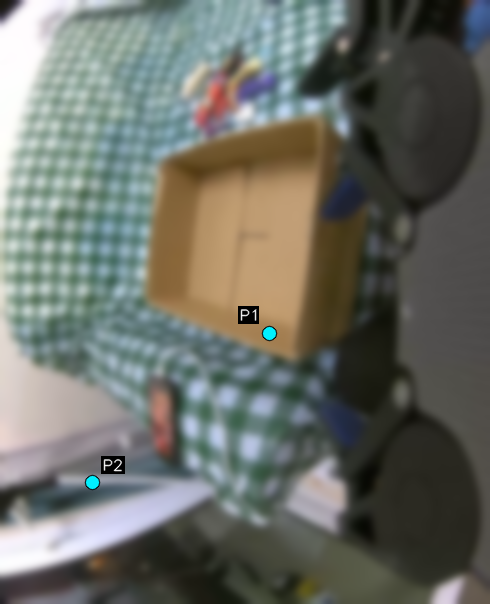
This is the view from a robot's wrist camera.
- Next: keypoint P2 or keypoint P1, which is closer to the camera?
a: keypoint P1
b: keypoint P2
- a: keypoint P1
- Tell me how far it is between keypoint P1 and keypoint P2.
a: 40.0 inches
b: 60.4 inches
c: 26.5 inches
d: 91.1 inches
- c: 26.5 inches
